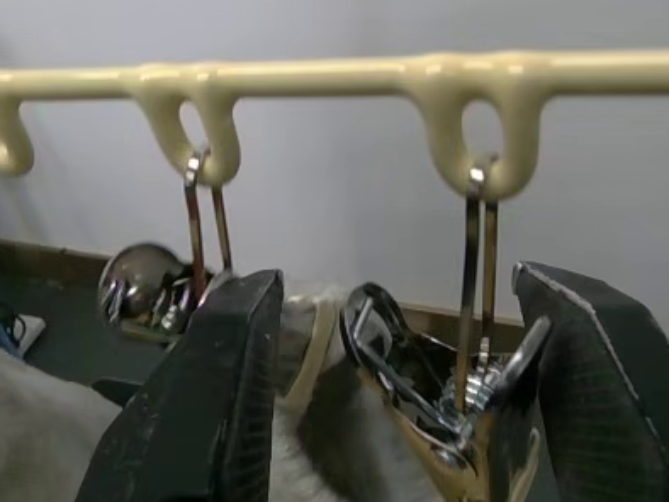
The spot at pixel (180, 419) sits 6.7 centimetres from the camera.
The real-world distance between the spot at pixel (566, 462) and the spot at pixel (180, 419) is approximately 4.7 centimetres.
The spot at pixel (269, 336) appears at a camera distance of 8.6 centimetres.
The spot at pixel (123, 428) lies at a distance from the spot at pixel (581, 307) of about 5.4 centimetres.
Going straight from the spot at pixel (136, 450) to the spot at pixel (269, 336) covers 2.5 centimetres.
